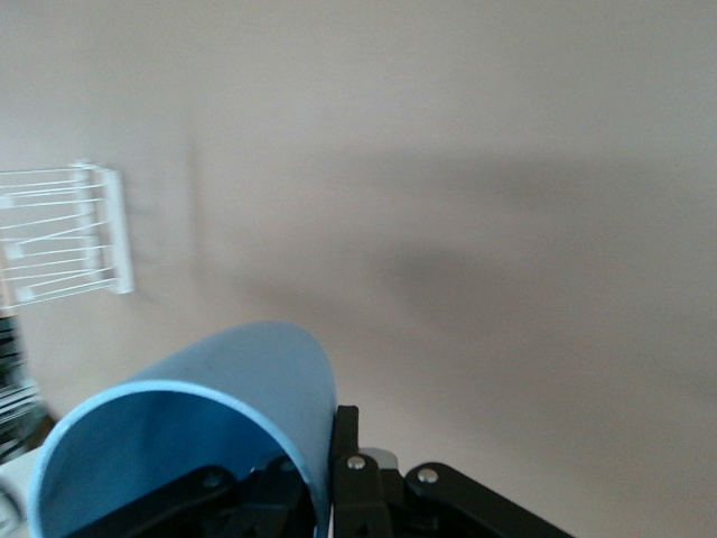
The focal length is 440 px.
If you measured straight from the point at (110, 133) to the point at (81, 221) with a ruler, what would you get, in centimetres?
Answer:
23.6 centimetres
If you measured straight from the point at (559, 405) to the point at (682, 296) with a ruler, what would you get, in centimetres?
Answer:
13.8 centimetres
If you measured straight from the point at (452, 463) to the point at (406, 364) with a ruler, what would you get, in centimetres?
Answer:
11.9 centimetres
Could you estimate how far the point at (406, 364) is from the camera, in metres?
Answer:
0.479 metres
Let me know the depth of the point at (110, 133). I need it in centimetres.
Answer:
73.5 centimetres
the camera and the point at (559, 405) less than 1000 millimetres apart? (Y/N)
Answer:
Y
